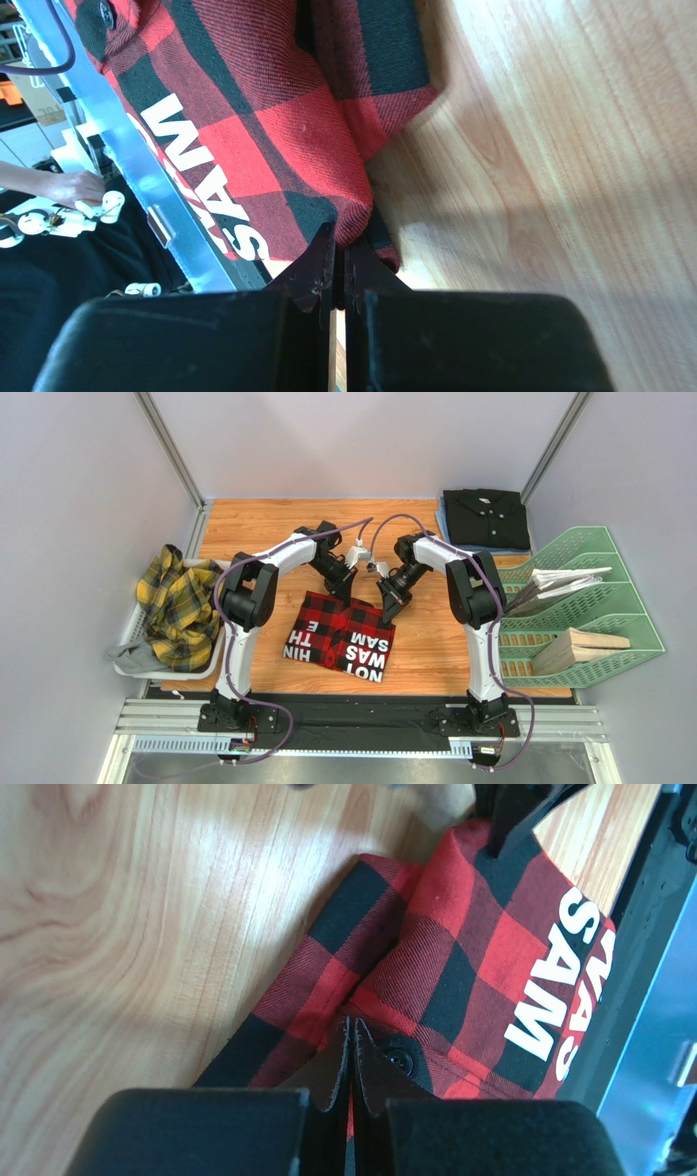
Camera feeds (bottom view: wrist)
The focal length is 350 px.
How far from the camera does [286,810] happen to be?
0.456 feet

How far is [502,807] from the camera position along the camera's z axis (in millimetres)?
150

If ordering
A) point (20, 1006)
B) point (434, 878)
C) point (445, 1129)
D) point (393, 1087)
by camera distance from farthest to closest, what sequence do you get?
point (434, 878), point (20, 1006), point (393, 1087), point (445, 1129)

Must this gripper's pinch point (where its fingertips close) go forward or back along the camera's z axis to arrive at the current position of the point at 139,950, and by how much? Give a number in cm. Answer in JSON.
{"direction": "back", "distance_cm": 2.4}

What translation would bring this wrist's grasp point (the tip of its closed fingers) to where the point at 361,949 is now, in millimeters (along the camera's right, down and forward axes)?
(4, -34, 9)

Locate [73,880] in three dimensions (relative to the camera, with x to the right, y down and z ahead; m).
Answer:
(-0.088, -0.032, 0.110)

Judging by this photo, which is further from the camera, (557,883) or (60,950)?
(557,883)

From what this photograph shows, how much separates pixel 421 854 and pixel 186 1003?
13.1 centimetres

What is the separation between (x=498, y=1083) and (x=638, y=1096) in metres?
0.434

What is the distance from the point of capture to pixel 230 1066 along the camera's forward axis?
14.4cm

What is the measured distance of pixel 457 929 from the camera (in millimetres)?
156

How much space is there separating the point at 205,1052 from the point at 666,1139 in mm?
830

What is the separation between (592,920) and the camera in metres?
0.213

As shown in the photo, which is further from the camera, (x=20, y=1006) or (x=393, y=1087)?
(x=20, y=1006)

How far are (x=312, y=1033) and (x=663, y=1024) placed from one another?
52.0 cm

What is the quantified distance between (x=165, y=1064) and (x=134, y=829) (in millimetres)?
86

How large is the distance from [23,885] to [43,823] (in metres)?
0.019

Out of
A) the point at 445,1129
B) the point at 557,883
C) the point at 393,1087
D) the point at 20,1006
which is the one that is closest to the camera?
the point at 445,1129

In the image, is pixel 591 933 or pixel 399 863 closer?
pixel 399 863

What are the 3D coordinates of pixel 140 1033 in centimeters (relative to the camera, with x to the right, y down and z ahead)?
(-8.0, 1.8, 13.2)

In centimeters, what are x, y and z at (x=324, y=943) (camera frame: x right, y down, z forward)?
(-1.2, -1.8, 15.2)

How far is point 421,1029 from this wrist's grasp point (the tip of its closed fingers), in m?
0.029

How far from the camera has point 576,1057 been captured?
0.342m

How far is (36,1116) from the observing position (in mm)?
121

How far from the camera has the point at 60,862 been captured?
10.7 centimetres

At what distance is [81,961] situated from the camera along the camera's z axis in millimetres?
116

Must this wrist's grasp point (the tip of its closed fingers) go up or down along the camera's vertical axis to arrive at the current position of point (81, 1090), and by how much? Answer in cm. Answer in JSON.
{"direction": "down", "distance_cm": 2.0}
